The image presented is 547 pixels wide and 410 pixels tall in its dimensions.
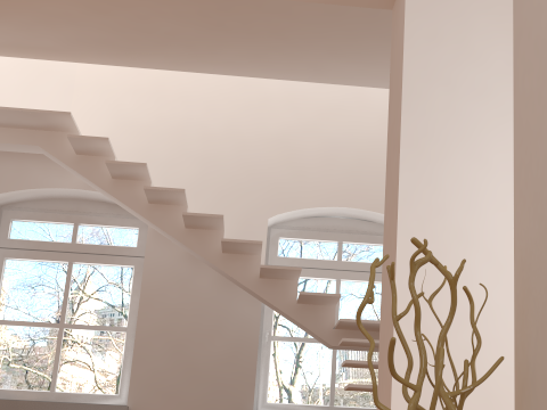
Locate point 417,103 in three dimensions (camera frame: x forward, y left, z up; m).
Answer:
(4.77, -0.69, 0.49)

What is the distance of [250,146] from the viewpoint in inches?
348

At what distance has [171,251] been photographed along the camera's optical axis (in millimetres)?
8584

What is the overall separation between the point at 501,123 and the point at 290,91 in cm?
435

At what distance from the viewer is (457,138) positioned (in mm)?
4734

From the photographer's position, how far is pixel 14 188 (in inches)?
342

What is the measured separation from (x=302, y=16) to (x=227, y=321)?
2.95 metres

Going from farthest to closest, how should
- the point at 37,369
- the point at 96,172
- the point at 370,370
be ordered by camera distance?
the point at 37,369 → the point at 96,172 → the point at 370,370

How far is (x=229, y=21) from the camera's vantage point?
6.71 m

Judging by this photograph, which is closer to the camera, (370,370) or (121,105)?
(370,370)

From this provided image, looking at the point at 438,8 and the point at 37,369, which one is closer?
the point at 438,8

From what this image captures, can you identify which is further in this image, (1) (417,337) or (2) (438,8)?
(2) (438,8)

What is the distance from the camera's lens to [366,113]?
8933mm

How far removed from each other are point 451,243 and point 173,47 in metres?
3.29

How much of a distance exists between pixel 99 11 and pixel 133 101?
2.19 m

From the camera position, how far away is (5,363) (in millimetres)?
10410

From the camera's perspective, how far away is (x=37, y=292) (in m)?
10.6

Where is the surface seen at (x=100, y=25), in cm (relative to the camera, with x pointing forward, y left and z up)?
(696, 117, 123)

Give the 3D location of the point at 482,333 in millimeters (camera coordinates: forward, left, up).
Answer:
(4517, -935, -574)

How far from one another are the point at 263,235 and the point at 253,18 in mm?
2484

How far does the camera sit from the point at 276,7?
644 cm

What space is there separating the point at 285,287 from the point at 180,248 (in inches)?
45.8

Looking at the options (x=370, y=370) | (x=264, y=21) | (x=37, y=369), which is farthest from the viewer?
(x=37, y=369)
